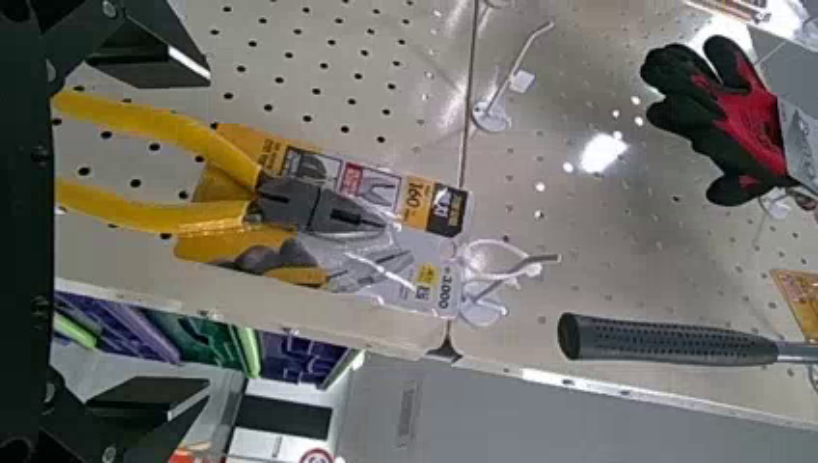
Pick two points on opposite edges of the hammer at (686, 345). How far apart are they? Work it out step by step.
True size ≈ 2.2 cm
Endpoints: (686, 363), (688, 324)
Size in pixels = √((688 − 686)² + (363 − 324)²) = 39 px
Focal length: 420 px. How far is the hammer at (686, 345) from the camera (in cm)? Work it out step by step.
Depth = focal length × true size / size in pixels = 420 × 2.2 / 39 = 23.7 cm
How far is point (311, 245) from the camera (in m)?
0.191
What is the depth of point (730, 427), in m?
1.102
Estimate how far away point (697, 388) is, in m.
0.313
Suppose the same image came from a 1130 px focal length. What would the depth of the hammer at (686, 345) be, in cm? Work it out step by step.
Depth = focal length × true size / size in pixels = 1130 × 2.2 / 39 = 63.7 cm
